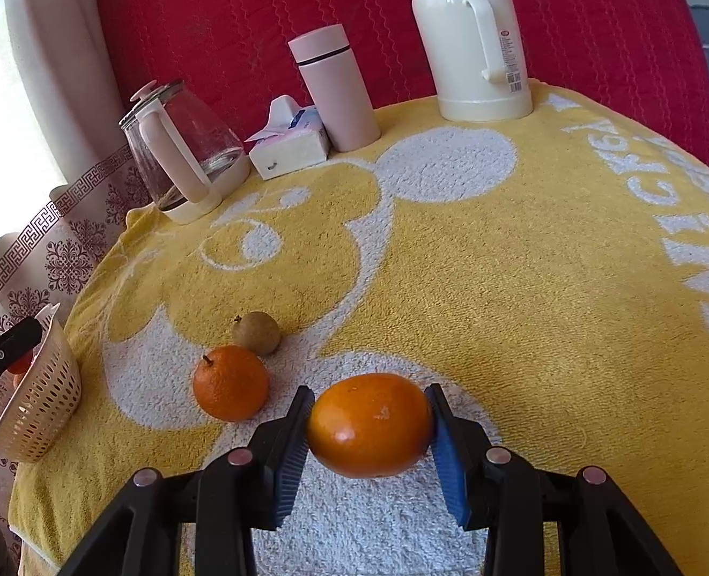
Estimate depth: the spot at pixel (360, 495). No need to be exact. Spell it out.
Eleven centimetres

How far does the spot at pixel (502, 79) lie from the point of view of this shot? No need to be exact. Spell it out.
Twenty-seven centimetres

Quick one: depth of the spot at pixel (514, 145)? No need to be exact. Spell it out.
Twenty-six centimetres

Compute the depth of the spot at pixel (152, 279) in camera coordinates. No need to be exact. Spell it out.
Thirty-one centimetres

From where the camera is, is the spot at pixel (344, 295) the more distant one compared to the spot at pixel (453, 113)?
No

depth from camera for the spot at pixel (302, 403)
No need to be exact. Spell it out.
Ten centimetres

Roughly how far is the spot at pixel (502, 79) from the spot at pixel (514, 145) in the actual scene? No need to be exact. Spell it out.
Nine centimetres

